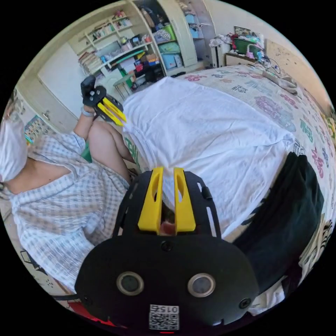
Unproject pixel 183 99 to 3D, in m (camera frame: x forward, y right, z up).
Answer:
(0.316, 0.062, 0.268)

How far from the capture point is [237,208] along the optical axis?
0.484 ft

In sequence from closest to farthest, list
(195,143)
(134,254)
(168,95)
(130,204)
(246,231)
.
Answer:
(134,254), (130,204), (246,231), (195,143), (168,95)

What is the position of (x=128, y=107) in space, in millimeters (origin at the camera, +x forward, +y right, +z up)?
(364, -168, 274)

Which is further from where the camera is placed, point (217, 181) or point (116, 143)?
point (116, 143)

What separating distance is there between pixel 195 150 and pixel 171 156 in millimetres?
54

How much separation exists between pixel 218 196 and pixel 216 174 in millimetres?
43

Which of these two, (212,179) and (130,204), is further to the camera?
(212,179)

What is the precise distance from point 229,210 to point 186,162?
0.12 meters

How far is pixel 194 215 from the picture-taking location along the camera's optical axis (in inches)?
2.54

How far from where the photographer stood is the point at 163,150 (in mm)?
231

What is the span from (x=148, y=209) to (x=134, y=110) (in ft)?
1.31

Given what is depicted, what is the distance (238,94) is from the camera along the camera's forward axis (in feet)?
0.82

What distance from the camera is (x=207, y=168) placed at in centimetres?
19.5

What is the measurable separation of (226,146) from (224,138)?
0.02 m

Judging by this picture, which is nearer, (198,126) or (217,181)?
(217,181)

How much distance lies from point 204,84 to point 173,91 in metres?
0.15

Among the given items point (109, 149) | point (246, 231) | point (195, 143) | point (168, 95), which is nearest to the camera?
point (246, 231)

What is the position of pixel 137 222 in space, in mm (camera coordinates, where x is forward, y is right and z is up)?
(61, -20, -36)

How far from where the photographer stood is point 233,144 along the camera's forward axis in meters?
0.20

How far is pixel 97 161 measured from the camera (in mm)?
432

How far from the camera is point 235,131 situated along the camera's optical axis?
20.8 cm

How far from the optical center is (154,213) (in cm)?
6.7
